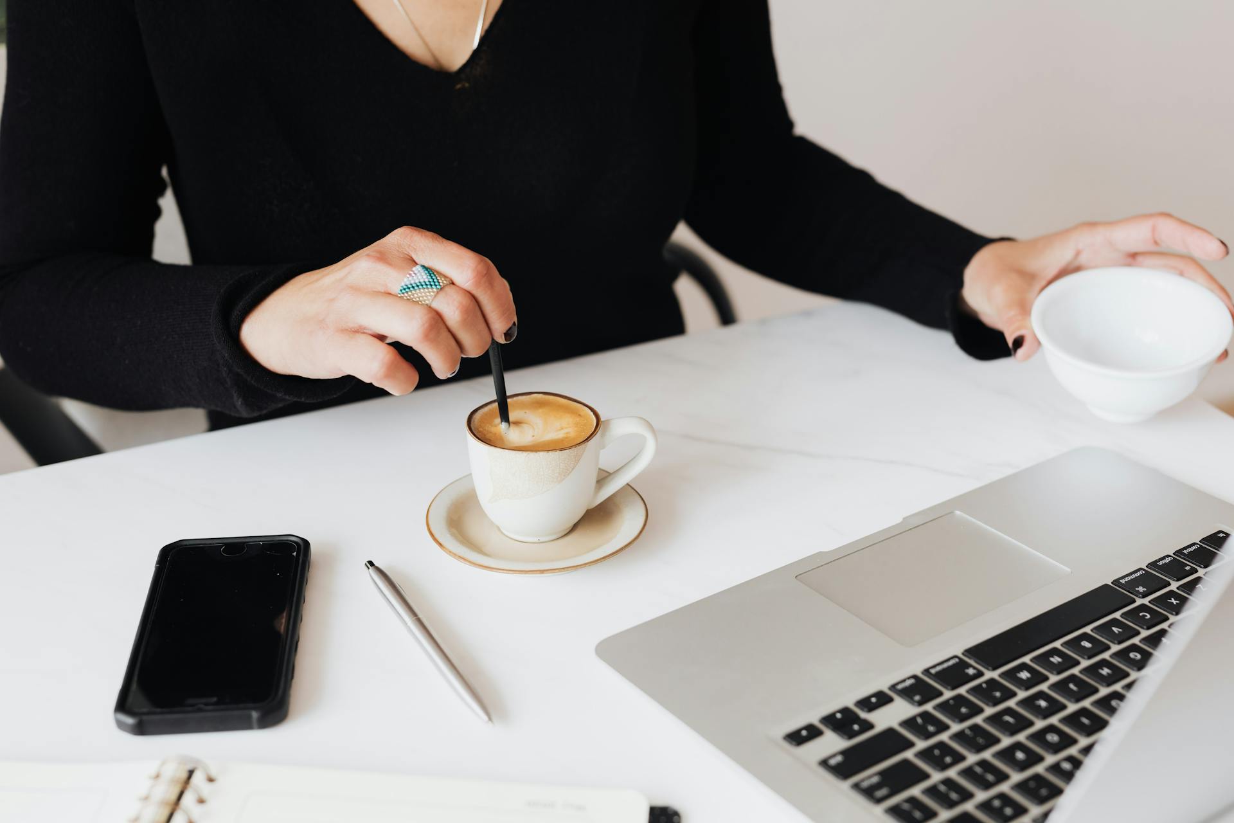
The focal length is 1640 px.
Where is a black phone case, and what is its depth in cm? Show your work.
Location: (227, 712)
Edge pixels: (163, 732), (306, 542)
Span in pixels = sqrt((306 - 163)^2 + (732 - 542)^2) = 238 px
Real span ≈ 10.8 cm
Distance from the camera = focal length * real span / span in pixels = 1640 * 10.8 / 238 = 74.4 cm
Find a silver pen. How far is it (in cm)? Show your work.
Location: (425, 638)
Edge pixels: (367, 560), (489, 722)
Span in pixels = sqrt((489 - 367)^2 + (722 - 560)^2) = 203 px
Real span ≈ 10.0 cm
Distance from the camera = focal length * real span / span in pixels = 1640 * 10.0 / 203 = 80.8 cm
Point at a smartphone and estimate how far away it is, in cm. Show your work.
Location: (217, 636)
Edge pixels: (155, 732), (281, 534)
Span in pixels = sqrt((281 - 155)^2 + (732 - 534)^2) = 235 px
Real span ≈ 11.3 cm
Distance from the camera = focal length * real span / span in pixels = 1640 * 11.3 / 235 = 78.9 cm
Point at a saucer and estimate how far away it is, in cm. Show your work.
Location: (531, 559)
Edge pixels: (430, 532), (642, 532)
Span in pixels = 642 - 430 = 212 px
Real span ≈ 11.4 cm
Distance from the camera = focal length * real span / span in pixels = 1640 * 11.4 / 212 = 88.2 cm
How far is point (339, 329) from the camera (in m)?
0.877
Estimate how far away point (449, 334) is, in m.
0.857
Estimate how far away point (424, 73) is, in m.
1.104
